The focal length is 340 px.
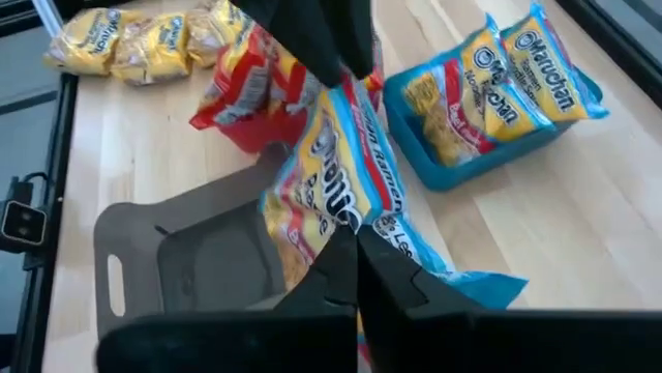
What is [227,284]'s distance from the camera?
345mm

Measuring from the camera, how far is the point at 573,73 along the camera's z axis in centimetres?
31.1

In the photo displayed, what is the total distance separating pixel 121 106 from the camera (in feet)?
1.575

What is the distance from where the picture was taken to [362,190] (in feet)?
0.371

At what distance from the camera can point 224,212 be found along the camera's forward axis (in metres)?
0.382

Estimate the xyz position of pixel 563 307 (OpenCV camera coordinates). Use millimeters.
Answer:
(211, 108, 298)

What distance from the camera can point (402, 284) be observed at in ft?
0.227

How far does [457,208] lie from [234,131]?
10.02 inches

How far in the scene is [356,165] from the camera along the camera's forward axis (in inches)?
4.69

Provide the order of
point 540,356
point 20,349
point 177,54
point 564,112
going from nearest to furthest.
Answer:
point 540,356
point 564,112
point 20,349
point 177,54

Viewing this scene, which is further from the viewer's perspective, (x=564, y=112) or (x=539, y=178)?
(x=539, y=178)

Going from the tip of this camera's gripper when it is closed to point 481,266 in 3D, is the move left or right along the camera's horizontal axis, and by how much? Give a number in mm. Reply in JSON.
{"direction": "right", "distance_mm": 137}

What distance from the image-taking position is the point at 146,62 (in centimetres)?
46.1

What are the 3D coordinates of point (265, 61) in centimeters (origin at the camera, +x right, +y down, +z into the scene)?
(-5.9, -11.5, 30.8)

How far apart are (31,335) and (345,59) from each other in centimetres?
42.6

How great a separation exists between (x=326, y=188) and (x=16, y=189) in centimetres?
44.1

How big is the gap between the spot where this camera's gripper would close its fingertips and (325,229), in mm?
18

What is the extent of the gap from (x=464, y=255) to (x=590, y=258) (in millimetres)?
114

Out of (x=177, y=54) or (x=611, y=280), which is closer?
(x=611, y=280)

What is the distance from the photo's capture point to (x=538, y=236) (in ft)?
1.077

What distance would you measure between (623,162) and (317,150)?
38.3 centimetres

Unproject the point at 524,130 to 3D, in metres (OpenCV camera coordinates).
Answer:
(0.176, -0.051, 0.298)

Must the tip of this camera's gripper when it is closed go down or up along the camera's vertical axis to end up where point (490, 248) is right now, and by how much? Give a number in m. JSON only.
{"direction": "down", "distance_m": 0.042}

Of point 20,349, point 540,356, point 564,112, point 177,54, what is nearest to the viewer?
point 540,356

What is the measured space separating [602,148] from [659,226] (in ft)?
0.303

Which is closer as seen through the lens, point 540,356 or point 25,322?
point 540,356

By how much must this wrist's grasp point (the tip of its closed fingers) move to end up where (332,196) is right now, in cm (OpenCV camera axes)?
(-0.9, -1.5, 0.9)
